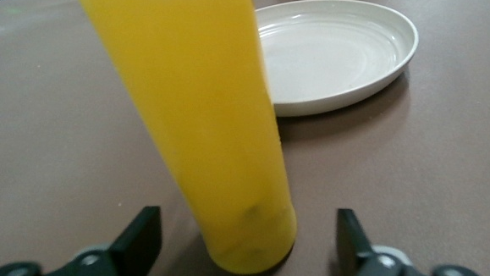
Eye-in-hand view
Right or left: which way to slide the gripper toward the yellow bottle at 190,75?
Left.
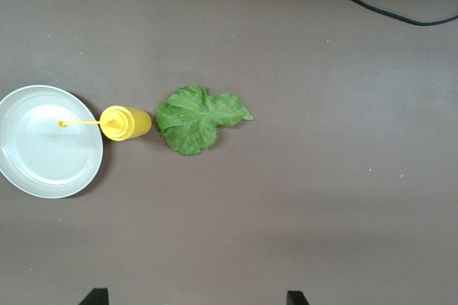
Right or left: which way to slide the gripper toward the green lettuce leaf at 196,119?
Left.
